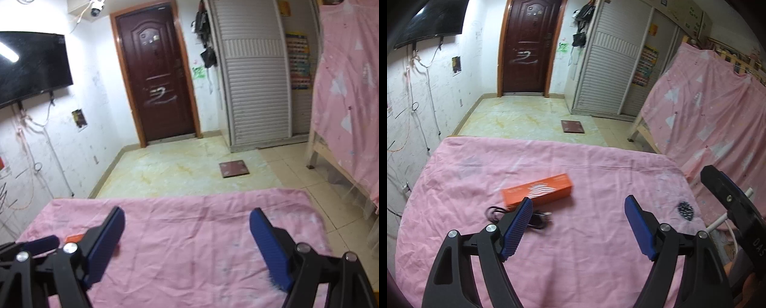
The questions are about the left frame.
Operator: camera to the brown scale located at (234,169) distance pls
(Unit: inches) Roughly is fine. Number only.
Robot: 70
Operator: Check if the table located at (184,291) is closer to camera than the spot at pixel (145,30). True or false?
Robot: True.
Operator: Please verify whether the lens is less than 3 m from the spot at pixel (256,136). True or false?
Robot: True.
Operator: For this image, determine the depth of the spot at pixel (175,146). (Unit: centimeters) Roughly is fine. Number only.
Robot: 255
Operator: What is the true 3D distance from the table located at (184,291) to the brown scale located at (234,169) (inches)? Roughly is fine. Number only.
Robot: 66
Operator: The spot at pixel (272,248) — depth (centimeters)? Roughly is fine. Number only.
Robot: 8
